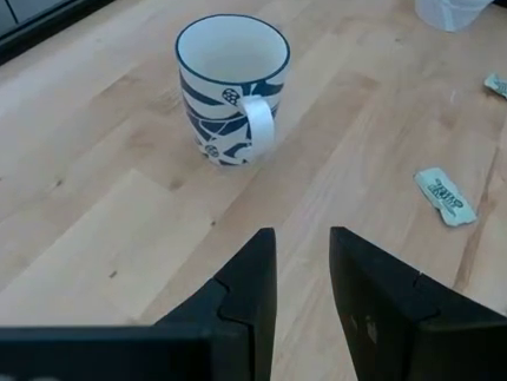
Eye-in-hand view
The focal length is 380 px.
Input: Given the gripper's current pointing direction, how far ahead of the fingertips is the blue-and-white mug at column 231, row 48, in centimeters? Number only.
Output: 23.9
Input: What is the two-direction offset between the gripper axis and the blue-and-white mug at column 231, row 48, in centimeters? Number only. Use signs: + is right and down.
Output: (-3.9, -4.4)
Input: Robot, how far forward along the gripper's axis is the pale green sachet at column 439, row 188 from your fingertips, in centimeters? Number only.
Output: 23.7
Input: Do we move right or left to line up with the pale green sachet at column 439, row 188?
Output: right
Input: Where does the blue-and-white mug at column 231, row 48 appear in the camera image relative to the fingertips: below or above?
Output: above
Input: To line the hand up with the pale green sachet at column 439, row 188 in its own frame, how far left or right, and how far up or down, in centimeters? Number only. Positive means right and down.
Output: (15.4, 8.1)
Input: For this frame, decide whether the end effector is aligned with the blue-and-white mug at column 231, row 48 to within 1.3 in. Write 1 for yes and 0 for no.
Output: 0
